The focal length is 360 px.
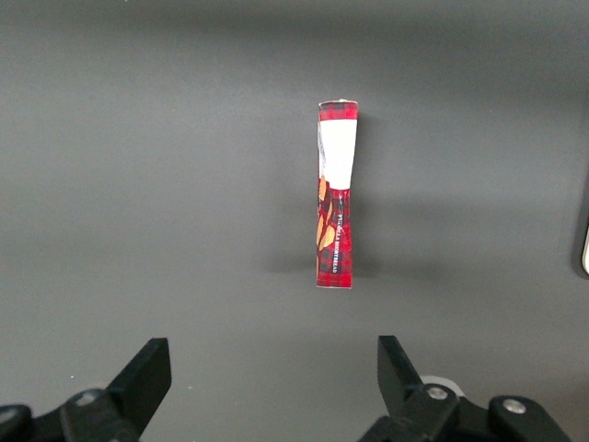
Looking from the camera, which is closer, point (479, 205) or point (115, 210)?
point (479, 205)

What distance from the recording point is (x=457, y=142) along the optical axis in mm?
464

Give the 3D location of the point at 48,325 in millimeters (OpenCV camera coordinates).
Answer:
(-419, 168, 597)

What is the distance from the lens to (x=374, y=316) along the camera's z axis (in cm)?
53.4

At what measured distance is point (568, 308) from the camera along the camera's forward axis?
1.645 feet

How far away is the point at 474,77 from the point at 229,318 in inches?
18.86

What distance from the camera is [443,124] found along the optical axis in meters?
0.46

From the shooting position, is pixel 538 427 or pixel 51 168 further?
pixel 51 168

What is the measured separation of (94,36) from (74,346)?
1.602ft

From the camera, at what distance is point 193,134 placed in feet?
1.63

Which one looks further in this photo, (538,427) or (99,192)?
(99,192)

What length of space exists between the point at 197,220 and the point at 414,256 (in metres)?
0.32

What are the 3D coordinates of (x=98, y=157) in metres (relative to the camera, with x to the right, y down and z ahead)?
(-0.290, -0.100, 0.517)

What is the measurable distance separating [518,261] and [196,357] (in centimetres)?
50.9

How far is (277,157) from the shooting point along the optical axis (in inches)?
19.37

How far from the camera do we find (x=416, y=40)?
44.1cm

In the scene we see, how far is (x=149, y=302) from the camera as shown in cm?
56.7

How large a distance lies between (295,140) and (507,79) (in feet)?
0.90

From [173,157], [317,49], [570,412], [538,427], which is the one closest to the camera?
[538,427]

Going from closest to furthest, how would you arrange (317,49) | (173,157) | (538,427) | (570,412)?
(538,427) < (317,49) < (173,157) < (570,412)

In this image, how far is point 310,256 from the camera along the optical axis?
52.1 centimetres

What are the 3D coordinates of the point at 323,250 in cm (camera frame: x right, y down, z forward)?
(3.1, 2.8, 41.5)

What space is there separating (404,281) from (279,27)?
1.257ft
